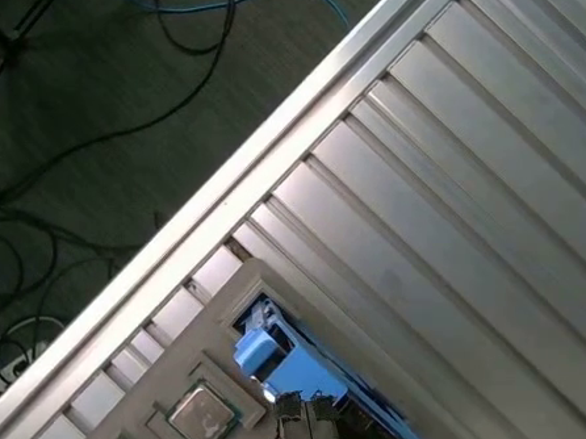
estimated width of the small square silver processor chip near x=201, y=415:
3.5 centimeters
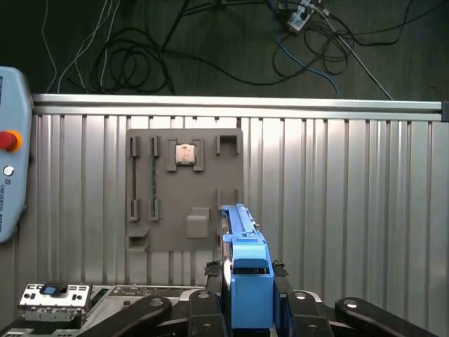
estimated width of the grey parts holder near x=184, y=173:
20.2 centimeters
